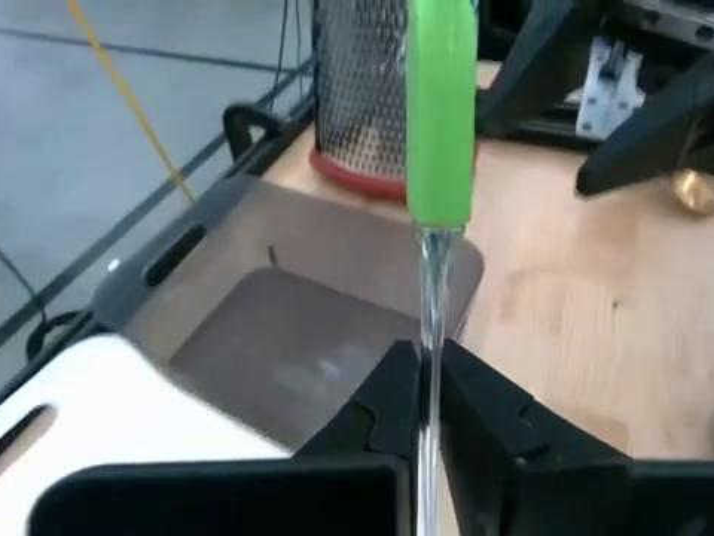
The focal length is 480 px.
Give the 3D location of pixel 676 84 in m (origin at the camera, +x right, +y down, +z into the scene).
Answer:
(0.095, -0.055, 0.138)

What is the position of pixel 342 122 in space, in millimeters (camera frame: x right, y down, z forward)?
(-12, -125, 418)

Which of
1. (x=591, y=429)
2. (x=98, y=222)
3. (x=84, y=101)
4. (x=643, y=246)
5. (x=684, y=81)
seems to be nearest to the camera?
(x=684, y=81)

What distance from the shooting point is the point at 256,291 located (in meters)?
0.370

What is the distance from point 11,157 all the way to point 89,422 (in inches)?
96.98

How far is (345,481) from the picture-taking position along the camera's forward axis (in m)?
0.035

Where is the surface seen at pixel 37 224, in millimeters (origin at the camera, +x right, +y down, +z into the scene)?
(-1190, -163, 1837)

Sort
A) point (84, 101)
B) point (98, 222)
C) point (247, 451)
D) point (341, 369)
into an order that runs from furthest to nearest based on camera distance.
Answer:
point (84, 101)
point (98, 222)
point (341, 369)
point (247, 451)

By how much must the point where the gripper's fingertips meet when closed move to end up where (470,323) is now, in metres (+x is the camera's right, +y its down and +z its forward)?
(0.065, 0.019, 0.224)

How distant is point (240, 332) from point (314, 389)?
0.074 metres

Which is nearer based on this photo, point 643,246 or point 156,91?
point 643,246

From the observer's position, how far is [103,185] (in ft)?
6.488

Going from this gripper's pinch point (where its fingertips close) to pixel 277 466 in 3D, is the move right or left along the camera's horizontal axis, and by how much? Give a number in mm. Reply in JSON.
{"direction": "left", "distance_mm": 21}

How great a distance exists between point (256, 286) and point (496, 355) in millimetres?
184

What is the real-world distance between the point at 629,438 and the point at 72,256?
1.828 meters

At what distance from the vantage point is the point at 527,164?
45.7cm

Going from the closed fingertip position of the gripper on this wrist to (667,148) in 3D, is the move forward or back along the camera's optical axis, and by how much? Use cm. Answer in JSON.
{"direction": "forward", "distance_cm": 3.1}

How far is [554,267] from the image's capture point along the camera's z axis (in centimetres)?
36.3

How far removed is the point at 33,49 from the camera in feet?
10.103

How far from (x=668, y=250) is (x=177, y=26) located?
3.536 m

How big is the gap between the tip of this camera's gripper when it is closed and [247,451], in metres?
0.155

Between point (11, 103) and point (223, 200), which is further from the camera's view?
point (11, 103)

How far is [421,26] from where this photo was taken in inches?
3.01

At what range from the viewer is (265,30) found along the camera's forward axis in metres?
3.035

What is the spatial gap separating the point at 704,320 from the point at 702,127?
238mm

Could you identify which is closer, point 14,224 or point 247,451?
point 247,451

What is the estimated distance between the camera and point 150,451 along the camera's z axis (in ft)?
0.804
